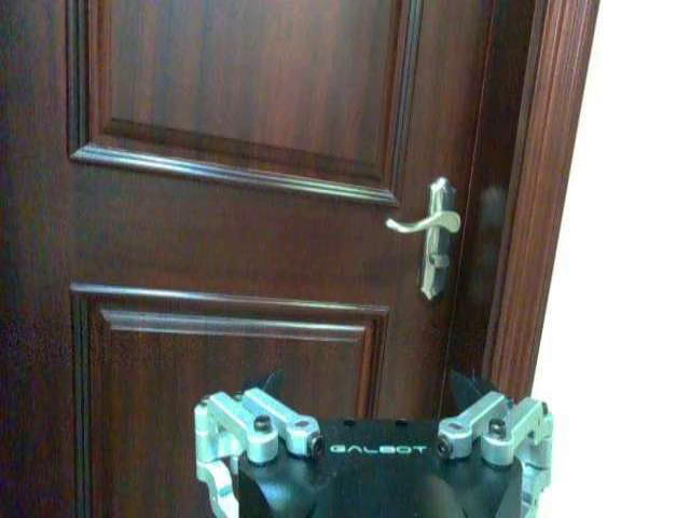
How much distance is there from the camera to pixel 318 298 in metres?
0.552

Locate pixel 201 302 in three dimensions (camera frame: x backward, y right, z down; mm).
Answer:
(-514, -218, 43)

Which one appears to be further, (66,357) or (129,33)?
(66,357)

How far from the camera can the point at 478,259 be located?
0.549 m

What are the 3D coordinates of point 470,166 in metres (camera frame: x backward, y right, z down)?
(-0.571, 0.197, -0.118)

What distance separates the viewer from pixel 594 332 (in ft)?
1.851

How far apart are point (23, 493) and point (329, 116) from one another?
60.6cm

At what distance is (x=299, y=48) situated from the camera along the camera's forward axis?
1.609ft

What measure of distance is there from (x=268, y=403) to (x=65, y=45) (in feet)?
1.599

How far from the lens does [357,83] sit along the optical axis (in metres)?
0.516

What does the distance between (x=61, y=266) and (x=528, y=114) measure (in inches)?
25.44

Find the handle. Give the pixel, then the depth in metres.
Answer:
(431, 232), 0.563 metres

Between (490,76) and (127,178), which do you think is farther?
(490,76)

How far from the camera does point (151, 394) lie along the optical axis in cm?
52.1

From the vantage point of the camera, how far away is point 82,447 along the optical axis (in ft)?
1.687

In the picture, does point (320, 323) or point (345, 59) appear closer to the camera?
point (345, 59)

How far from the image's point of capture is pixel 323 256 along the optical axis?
0.542 metres

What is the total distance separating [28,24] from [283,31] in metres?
0.301
